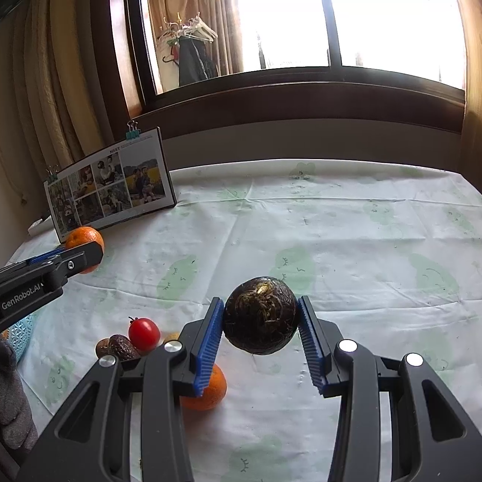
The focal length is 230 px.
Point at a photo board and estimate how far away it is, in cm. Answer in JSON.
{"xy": [108, 189], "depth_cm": 33.7}
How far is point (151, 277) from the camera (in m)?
0.24
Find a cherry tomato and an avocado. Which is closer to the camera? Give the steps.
Cherry tomato: pixel (144, 332), depth ≈ 16.1 cm
Avocado: pixel (260, 315), depth ≈ 10.2 cm
Depths: 10.2 < 16.1
Closer to the camera: avocado
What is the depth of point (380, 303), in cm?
17.5
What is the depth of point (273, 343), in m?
0.10
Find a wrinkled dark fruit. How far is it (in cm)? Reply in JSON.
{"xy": [121, 346], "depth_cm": 13.5}
